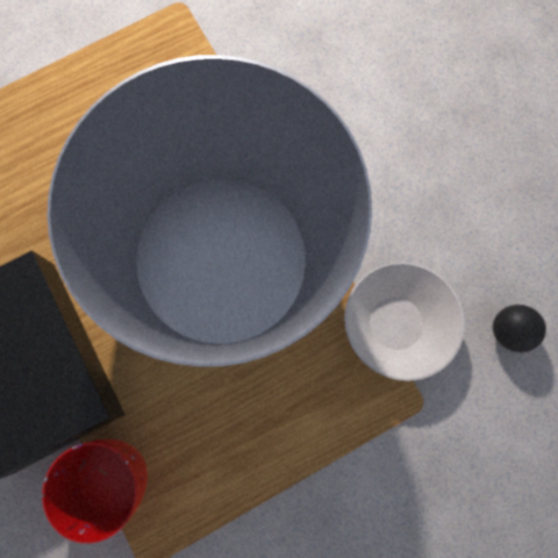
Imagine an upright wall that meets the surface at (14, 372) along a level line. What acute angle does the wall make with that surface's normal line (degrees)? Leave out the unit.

0

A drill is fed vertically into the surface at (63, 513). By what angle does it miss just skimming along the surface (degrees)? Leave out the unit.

2

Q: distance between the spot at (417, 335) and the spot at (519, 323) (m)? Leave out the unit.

0.078

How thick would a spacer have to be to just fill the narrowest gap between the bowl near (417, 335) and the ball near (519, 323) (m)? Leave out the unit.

0.030

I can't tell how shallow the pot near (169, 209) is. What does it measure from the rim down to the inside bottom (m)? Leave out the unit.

0.151

